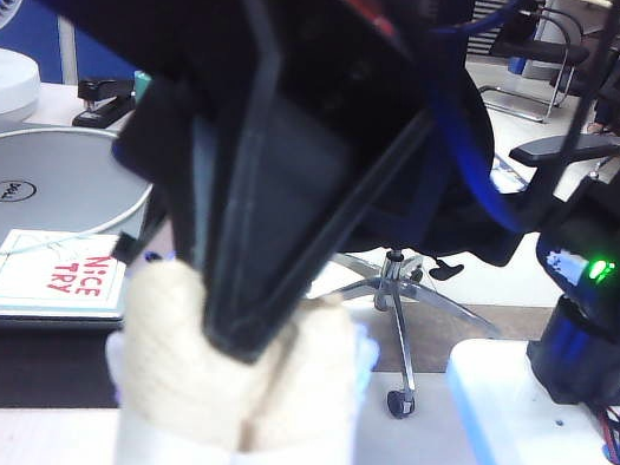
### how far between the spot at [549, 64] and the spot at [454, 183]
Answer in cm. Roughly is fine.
298 centimeters

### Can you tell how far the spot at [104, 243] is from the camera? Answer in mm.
410 millimeters

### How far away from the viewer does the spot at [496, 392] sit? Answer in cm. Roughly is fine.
37 centimeters

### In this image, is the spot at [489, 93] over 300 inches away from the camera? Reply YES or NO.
NO

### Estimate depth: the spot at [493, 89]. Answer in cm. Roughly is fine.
370 centimeters

